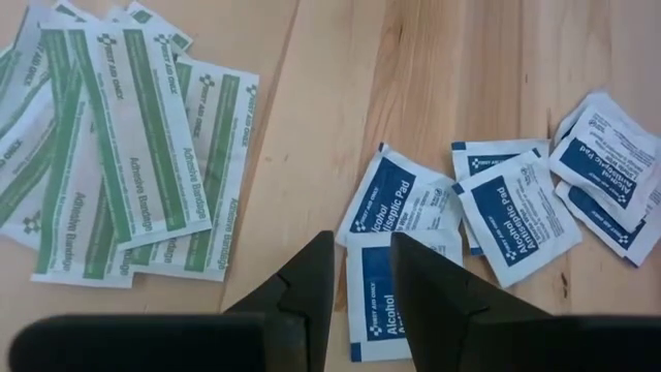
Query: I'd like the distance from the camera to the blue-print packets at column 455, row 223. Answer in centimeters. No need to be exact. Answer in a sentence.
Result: The blue-print packets at column 455, row 223 lies at roughly 15 centimeters from the camera.
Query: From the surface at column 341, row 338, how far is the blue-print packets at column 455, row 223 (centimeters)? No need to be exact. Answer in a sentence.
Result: Taking depth into account, the surface at column 341, row 338 and the blue-print packets at column 455, row 223 are 7 centimeters apart.
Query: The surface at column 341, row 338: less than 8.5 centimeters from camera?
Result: Nope
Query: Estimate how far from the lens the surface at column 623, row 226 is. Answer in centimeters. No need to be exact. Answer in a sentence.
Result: The surface at column 623, row 226 has a depth from the camera of 16 centimeters.
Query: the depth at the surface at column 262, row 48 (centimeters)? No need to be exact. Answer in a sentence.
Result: Along the camera's viewing axis, the surface at column 262, row 48 is 16 centimeters out.
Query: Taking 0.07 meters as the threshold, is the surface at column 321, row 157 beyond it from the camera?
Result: Yep
